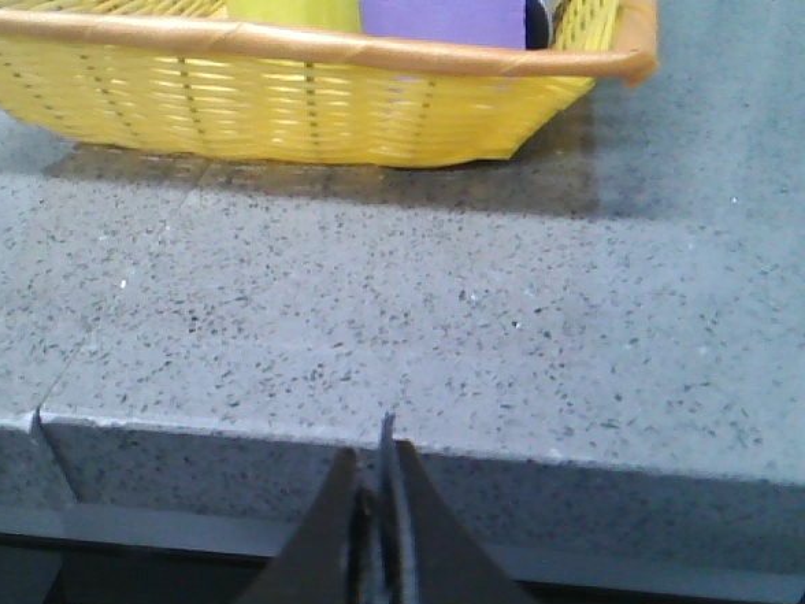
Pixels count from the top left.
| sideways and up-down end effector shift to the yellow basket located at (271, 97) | 1.4 in to the left, then 2.3 in up |
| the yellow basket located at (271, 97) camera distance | 9.5 in |
